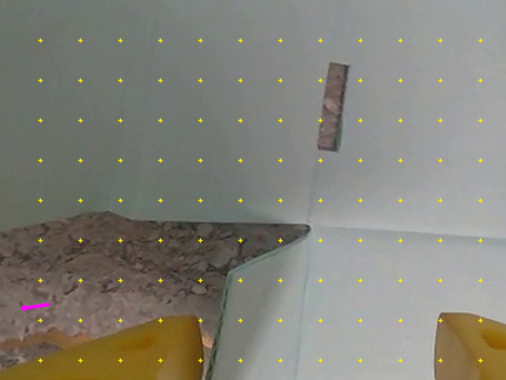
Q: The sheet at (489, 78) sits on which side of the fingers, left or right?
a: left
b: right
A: b: right
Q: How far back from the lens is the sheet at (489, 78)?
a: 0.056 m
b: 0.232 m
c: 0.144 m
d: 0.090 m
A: c: 0.144 m
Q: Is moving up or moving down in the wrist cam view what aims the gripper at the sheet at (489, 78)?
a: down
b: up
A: b: up
